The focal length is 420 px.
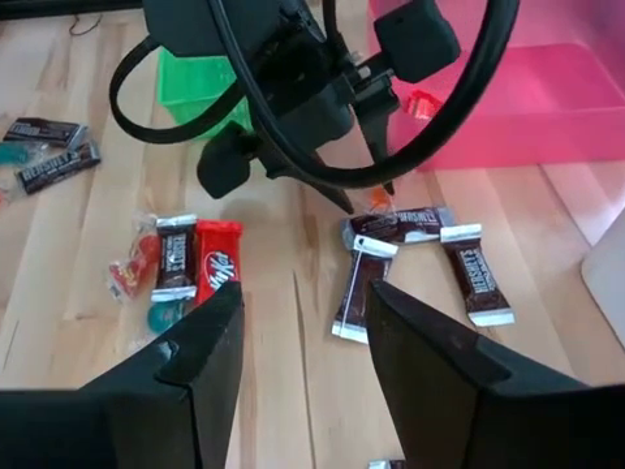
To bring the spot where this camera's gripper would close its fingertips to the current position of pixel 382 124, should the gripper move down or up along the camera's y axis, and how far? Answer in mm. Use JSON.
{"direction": "up", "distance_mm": 89}

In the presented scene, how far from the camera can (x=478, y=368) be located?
66 millimetres

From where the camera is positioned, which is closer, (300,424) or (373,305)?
(373,305)

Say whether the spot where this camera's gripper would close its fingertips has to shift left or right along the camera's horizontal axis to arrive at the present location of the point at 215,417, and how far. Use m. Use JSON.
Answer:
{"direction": "left", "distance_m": 0.017}

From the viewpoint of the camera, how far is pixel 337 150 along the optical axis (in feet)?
1.284

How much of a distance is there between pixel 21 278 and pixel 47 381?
9.2 cm

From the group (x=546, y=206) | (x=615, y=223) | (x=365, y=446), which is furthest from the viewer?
(x=546, y=206)

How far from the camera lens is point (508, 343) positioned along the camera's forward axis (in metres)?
0.299

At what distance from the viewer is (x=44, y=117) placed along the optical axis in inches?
16.19

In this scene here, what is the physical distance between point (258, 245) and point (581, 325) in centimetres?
23.6

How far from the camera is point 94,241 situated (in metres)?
0.334

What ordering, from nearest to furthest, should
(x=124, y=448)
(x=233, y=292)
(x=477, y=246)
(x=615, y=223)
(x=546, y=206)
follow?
(x=124, y=448) < (x=233, y=292) < (x=615, y=223) < (x=477, y=246) < (x=546, y=206)

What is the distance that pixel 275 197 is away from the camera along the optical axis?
14.23 inches

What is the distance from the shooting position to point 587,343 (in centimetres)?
30.0

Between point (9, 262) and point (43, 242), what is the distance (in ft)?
0.097

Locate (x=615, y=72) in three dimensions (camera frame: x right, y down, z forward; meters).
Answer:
(0.299, -0.161, 0.443)

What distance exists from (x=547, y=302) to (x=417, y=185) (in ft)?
0.431

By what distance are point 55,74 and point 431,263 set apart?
0.447 meters

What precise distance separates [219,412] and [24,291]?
12.32 inches

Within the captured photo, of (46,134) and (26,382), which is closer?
(26,382)

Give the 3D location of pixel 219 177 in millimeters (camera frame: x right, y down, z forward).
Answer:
(-65, -40, 290)

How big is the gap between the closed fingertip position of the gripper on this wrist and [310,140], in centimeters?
14.2

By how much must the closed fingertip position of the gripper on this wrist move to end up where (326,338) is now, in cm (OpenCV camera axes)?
(0.8, 5.4, 18.7)

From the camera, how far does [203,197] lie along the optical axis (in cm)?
36.0

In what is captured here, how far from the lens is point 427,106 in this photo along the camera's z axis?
0.410m

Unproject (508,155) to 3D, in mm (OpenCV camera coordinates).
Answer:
(163, -66, 368)

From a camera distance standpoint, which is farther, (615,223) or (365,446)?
(615,223)
